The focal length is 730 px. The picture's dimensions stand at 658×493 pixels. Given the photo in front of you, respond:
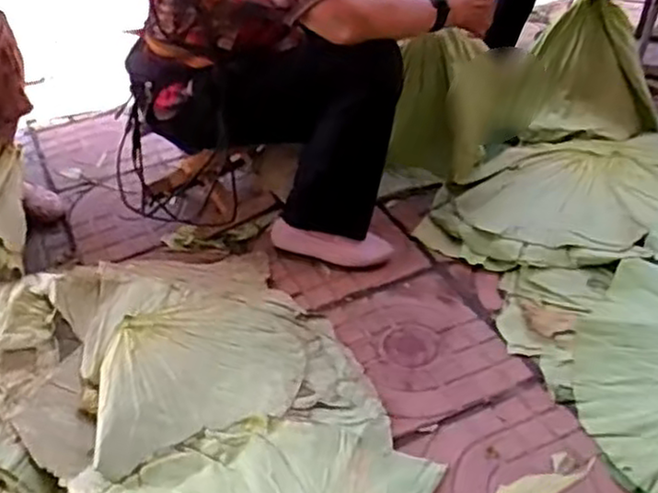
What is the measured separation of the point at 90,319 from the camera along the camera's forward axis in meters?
1.13

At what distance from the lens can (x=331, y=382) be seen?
115.9 cm

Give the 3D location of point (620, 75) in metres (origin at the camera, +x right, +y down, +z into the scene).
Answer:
(0.674, -0.395, 1.704)

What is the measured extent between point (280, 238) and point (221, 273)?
14.7 cm

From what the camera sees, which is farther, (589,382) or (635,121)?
(635,121)

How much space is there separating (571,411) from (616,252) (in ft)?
1.06

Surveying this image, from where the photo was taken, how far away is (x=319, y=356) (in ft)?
3.99

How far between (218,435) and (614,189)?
936 mm

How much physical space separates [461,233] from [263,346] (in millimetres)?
495

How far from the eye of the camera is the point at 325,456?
101.1cm

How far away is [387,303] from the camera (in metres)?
1.34

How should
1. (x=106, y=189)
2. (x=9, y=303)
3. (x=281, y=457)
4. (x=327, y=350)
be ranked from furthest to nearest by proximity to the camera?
1. (x=106, y=189)
2. (x=327, y=350)
3. (x=9, y=303)
4. (x=281, y=457)

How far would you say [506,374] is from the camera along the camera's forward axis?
1.19 m

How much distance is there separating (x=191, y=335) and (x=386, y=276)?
0.42 metres

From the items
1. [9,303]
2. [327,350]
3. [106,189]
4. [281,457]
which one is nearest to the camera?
[281,457]

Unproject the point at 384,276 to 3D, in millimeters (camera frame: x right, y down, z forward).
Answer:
(106, 57, 1402)

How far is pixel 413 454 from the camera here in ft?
3.55

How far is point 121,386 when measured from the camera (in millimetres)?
1034

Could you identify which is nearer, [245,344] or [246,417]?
[246,417]

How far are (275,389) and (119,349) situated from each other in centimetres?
24.3

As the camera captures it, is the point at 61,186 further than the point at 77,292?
Yes

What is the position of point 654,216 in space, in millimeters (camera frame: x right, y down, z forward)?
(613, -56, 1389)

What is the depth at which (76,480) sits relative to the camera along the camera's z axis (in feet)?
3.15
